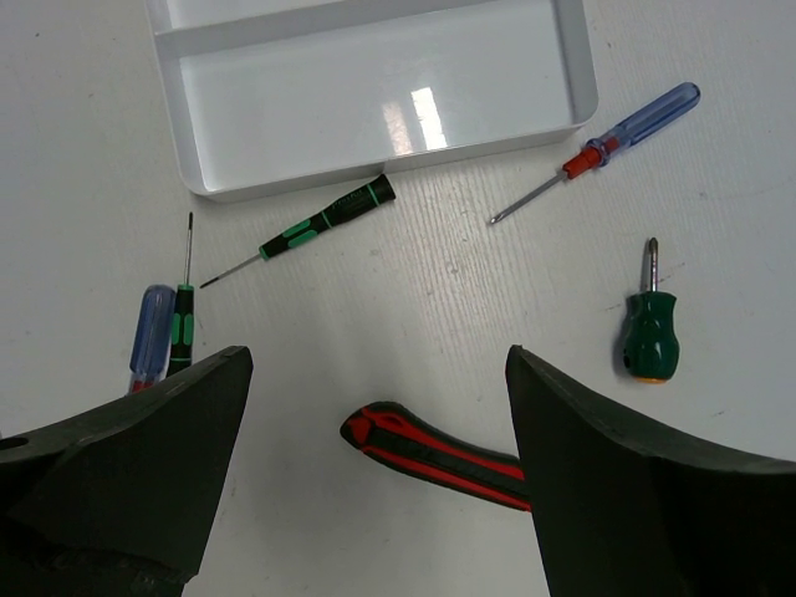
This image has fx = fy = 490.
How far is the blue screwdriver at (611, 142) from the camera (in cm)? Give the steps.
True span ≈ 16.1 cm
Opposite edges: (492, 217), (699, 89)
Apparent span = √((699 - 492)² + (217 - 89)²) = 243 px
Distance from the camera = focal length · true span / apparent span = 490 · 16.1 / 243 = 32.5 cm
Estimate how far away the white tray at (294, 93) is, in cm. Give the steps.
True span ≈ 27.8 cm
Opposite edges: (167, 100), (596, 100)
Apparent span = 596 - 167 = 429 px
Distance from the camera = focal length · true span / apparent span = 490 · 27.8 / 429 = 31.8 cm
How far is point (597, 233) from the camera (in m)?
0.339
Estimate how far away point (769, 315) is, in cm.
34.3
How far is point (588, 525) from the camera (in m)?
0.089
